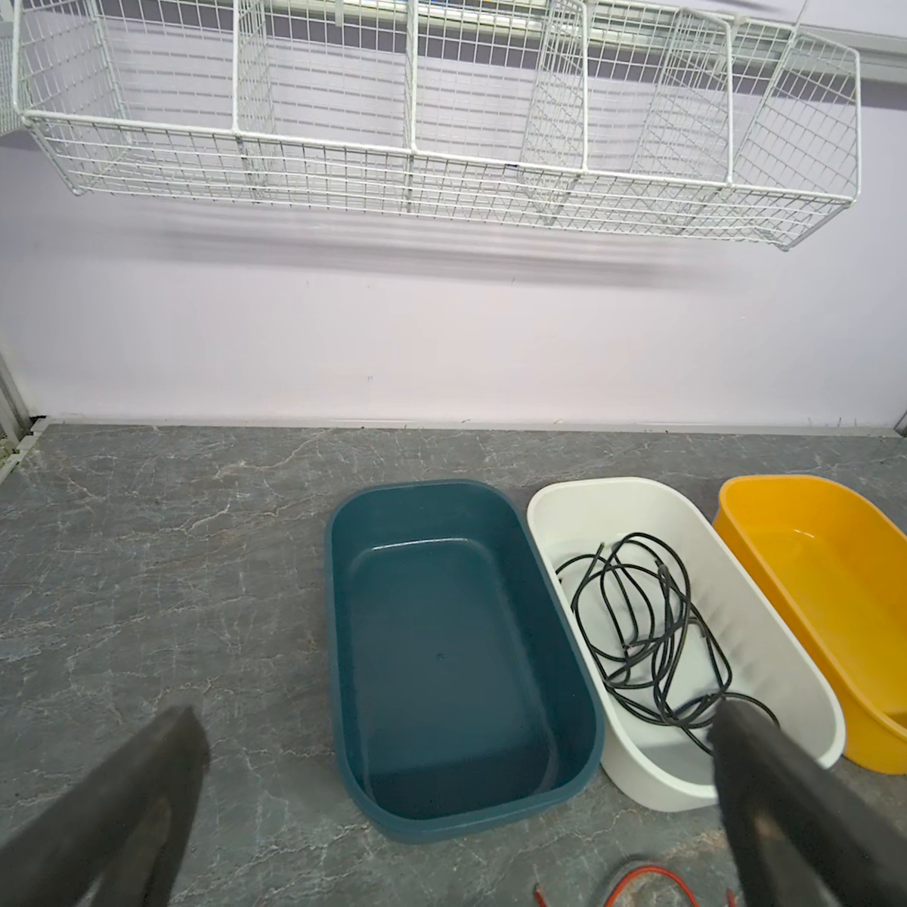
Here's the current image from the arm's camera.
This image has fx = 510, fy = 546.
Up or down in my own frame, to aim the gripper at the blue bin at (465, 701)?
down
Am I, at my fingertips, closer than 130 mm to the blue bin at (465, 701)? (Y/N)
N
